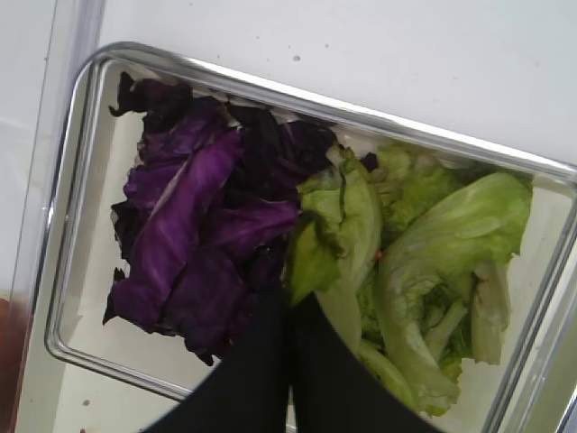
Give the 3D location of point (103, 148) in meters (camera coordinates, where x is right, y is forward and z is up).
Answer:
(-0.097, 0.228, 0.028)

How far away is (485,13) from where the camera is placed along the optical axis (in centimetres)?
19.6

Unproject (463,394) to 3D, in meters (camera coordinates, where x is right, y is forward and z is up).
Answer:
(0.086, 0.222, -0.096)

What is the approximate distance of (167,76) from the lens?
19.2cm

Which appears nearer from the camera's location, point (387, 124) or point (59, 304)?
point (387, 124)

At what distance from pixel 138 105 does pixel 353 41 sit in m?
0.103

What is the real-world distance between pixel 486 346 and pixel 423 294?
31 mm

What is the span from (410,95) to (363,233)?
2.76 inches

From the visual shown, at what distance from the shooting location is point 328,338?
3.53 inches

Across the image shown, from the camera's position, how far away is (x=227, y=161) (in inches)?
7.63

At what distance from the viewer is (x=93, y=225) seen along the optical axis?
23.9cm

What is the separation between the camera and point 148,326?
0.206 meters

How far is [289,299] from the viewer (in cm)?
10.7

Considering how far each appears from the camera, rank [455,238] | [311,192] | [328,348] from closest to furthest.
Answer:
[328,348] < [455,238] < [311,192]

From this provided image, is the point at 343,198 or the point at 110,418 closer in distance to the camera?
the point at 343,198

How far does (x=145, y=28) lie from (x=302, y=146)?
0.101m

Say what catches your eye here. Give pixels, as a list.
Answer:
- lettuce strip [316,256]

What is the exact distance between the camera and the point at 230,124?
0.675 ft
